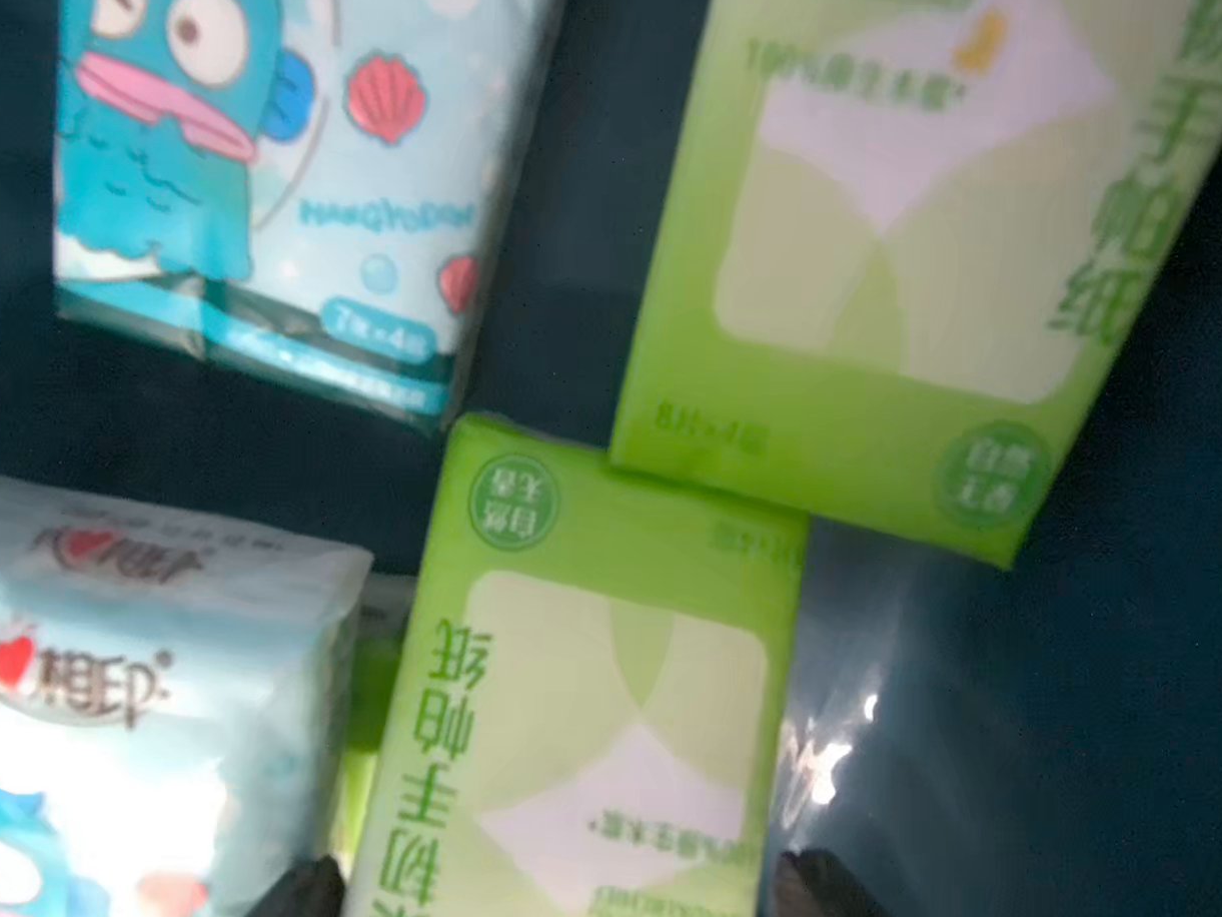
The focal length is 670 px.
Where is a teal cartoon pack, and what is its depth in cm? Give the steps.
Pixel: (295, 103)
Opposite edges: (58, 72), (507, 193)
Span in the image = sqrt((507 - 58)**2 + (193 - 72)**2) = 465 px
True span ~ 5.0 cm
Distance = focal length * true span / span in the image = 670 * 5.0 / 465 = 7.2 cm
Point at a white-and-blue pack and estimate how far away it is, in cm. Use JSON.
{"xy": [101, 654], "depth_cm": 7.2}
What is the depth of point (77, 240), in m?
0.08
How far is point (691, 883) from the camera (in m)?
0.08
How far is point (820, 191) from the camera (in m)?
0.07
